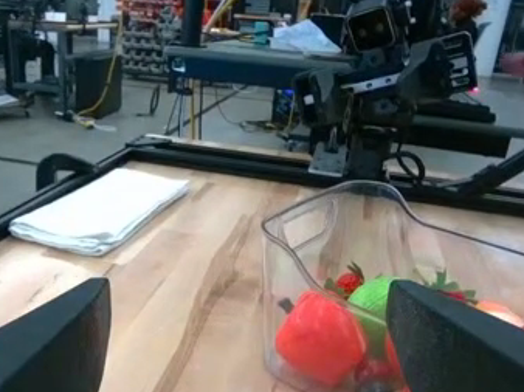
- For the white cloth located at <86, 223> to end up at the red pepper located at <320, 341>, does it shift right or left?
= right
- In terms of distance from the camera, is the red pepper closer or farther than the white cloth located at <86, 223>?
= closer
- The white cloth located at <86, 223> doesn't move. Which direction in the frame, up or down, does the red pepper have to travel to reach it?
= up
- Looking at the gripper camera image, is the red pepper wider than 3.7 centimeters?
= yes
